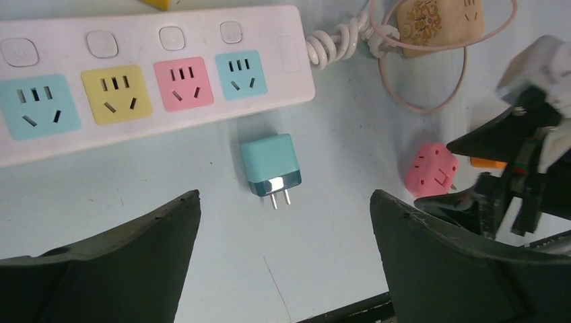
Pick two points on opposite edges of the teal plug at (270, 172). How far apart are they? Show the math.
True span ≈ 4.5 cm
Edges: (246, 179), (299, 166)
Span in the image = √((299 - 246)² + (179 - 166)²) = 55 px
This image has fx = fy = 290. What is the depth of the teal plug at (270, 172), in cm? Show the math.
Depth = focal length · true span / span in the image = 290 · 4.5 / 55 = 23.7 cm
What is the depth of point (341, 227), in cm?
29.8
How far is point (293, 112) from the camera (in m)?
0.268
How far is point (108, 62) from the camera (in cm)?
18.0
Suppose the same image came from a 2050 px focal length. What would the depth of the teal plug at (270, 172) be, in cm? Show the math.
Depth = focal length · true span / span in the image = 2050 · 4.5 / 55 = 167.7 cm
